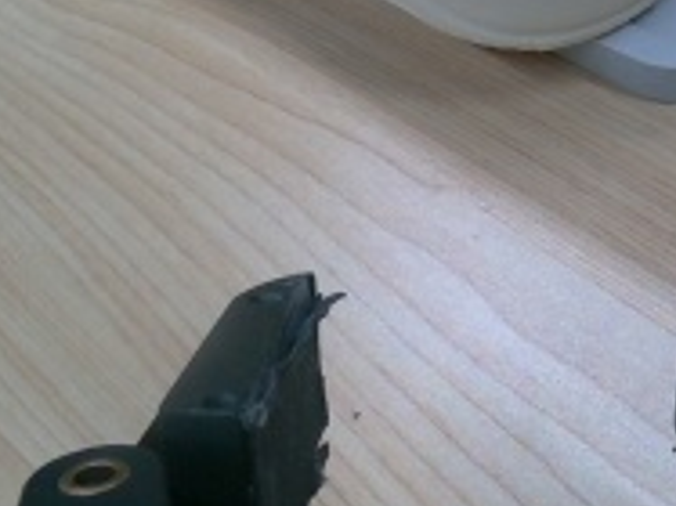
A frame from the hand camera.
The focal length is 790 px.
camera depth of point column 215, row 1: 262 mm.
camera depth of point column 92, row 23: 277 mm.
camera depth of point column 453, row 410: 170 mm.
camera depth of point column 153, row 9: 271 mm.
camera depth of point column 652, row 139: 186 mm.
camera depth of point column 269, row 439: 76 mm.
